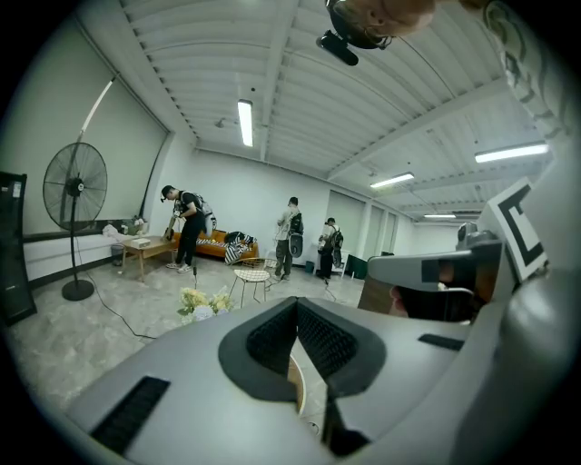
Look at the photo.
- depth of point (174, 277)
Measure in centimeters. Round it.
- 157cm or so.
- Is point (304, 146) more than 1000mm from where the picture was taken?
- Yes.
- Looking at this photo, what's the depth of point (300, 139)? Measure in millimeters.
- Somewhere near 2430mm.
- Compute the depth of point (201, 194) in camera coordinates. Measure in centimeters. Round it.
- I'd say 306cm.
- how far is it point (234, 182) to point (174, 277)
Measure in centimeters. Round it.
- Close to 259cm.
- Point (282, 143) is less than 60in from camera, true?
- No.
